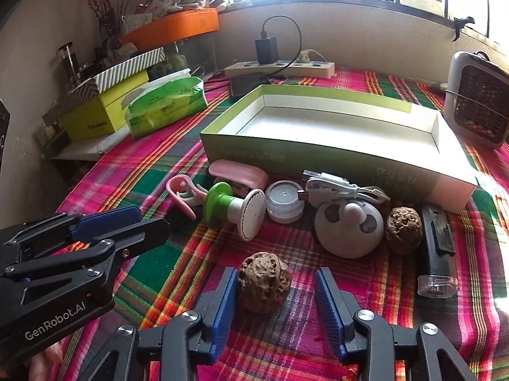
Which way would a fan aimed from the green-and-white spool at the grey panda gadget push the air, right or left as seen by the camera? -> Right
If the image were flipped so that left becomes right, which side of the black lighter would the grey panda gadget be on, right or left? -> Right
For the quickest grab of the black lighter, should the gripper parked at the right or left edge of the picture be used? -> Right
After a 90-degree clockwise rotation of the image, is the pink clip positioned below or above the brown wrinkled walnut? -> Above
If the image were rotated 180 degrees, which side of the brown wrinkled walnut would the pink clip be on, left or right? -> Right
